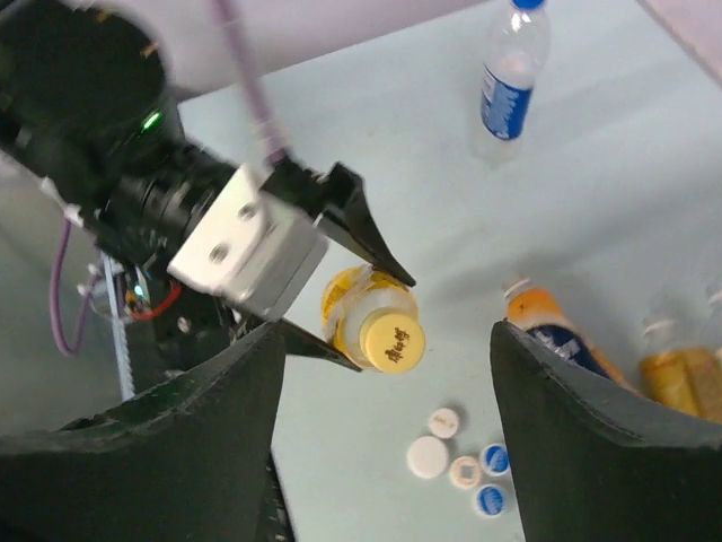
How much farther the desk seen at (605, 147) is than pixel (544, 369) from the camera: 51 centimetres.
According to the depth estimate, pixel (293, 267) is 19 centimetres from the camera.
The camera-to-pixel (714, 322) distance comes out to 47 centimetres.
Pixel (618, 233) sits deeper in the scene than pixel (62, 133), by 36 centimetres.
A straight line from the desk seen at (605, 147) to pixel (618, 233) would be 13 centimetres long.
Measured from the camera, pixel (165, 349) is 55 centimetres away.
